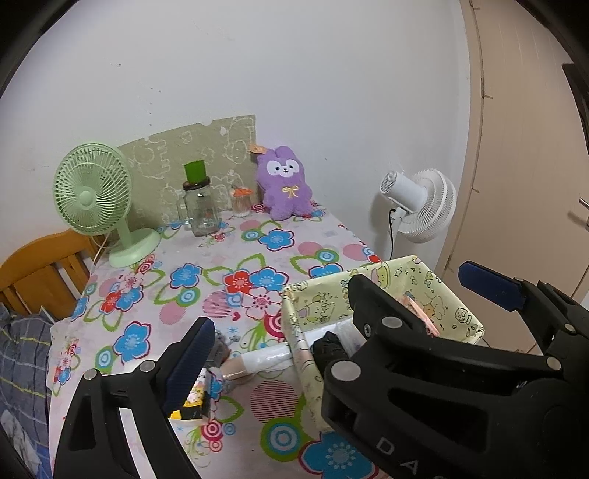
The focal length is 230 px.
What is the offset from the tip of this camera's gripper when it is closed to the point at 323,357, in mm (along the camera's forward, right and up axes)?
(108, 30, -78)

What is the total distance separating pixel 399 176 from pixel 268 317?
60.7 centimetres

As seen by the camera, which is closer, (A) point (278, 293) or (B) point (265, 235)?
(A) point (278, 293)

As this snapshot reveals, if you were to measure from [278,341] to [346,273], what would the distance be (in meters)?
0.14

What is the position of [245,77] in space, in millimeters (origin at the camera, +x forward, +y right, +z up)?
(473, -144, 503)

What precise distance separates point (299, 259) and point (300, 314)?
0.19 metres

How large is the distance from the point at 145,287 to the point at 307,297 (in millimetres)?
358

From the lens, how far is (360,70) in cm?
54.4

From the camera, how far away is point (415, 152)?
31.64 inches

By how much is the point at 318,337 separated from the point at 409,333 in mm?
242

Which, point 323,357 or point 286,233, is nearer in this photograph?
point 323,357

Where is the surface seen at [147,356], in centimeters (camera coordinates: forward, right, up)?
(27.0, -23.1, -15.3)

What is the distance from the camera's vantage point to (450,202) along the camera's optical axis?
0.60 m

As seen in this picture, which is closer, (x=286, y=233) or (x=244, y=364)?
(x=244, y=364)

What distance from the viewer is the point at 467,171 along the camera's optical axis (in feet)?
2.86

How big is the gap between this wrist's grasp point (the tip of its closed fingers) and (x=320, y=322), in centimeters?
17.5

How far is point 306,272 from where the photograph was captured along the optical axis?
0.42 m

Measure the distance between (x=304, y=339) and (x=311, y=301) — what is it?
0.08 m

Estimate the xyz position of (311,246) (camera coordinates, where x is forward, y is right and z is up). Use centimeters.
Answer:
(49.4, 3.3, 2.5)

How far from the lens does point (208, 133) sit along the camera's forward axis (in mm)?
535

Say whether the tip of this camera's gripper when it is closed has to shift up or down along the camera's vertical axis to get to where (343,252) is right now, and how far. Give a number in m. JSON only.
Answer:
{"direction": "up", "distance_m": 0.045}

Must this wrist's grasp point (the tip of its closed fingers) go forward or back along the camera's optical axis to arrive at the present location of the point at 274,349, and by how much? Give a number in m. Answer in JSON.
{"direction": "forward", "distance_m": 0.144}

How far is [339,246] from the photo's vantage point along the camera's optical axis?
1.612 ft

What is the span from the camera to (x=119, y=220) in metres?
0.40

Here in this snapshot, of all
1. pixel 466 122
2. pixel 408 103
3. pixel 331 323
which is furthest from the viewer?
pixel 466 122

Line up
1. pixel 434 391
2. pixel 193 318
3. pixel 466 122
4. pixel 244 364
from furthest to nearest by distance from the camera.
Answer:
pixel 466 122, pixel 193 318, pixel 244 364, pixel 434 391

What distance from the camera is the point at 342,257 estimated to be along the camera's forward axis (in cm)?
45.7
